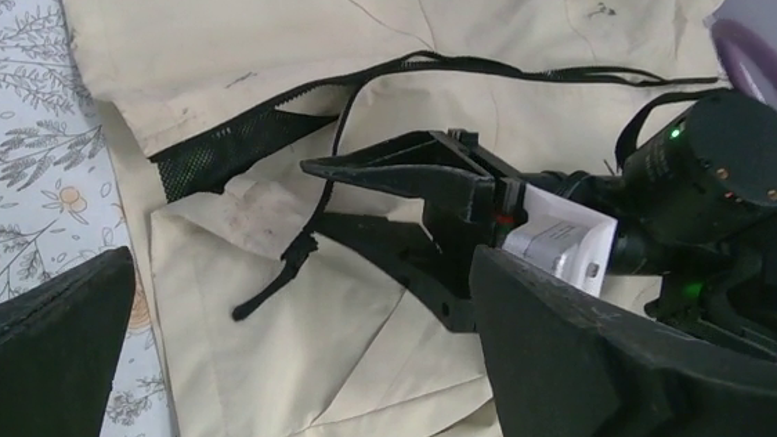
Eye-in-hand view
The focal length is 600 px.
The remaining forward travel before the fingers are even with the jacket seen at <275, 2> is 31.4 centimetres.
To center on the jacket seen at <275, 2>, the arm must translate left.
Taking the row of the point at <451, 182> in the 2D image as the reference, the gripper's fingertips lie below it.
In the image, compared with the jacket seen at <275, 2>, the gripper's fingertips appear lower.
